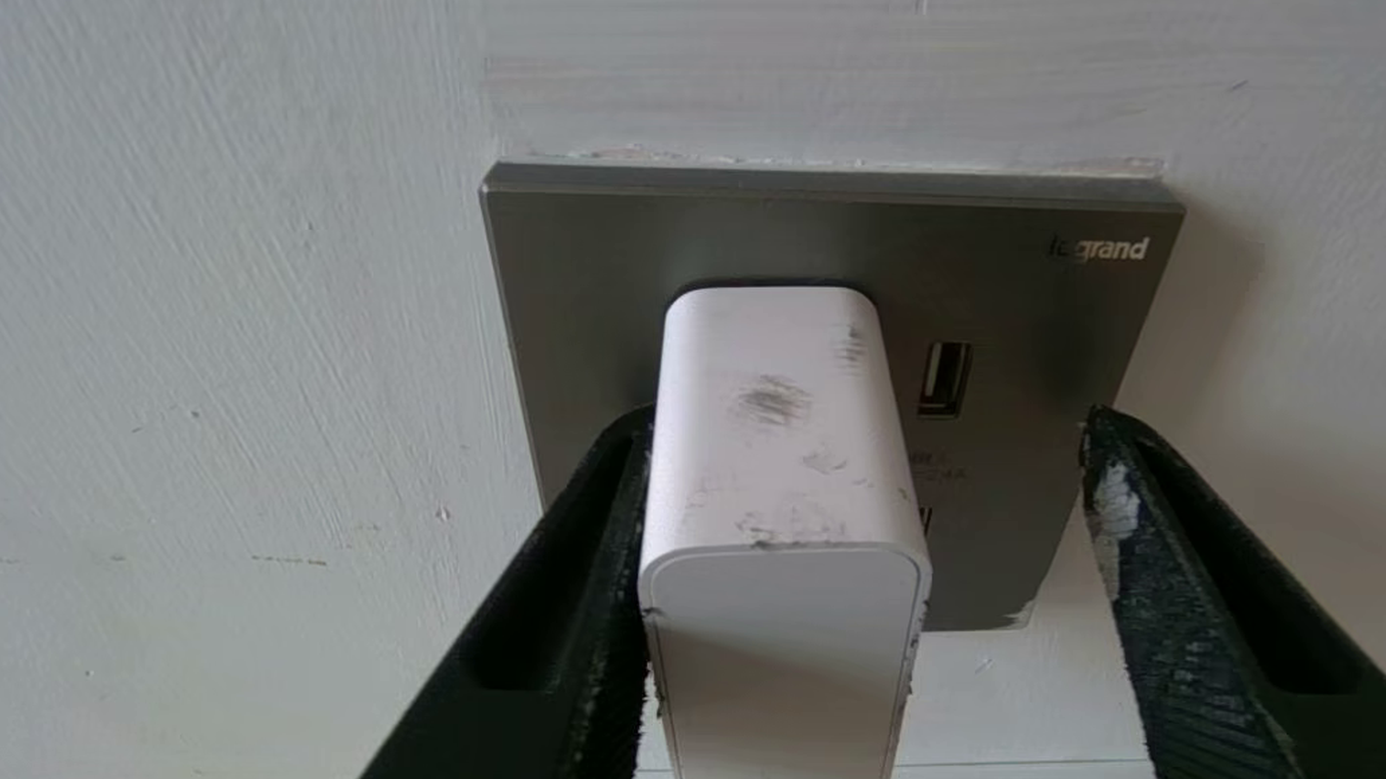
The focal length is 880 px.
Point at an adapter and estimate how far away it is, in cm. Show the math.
Position in the image: (779, 537)
Endpoints: (642, 547), (924, 547)
Apparent span = 924 - 642 = 282 px
Actual span: about 2.7 cm
Distance = focal length * actual span / apparent span = 880 * 2.7 / 282 = 8.4 cm
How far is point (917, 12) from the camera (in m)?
0.10
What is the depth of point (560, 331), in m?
0.12
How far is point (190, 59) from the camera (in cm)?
10.5
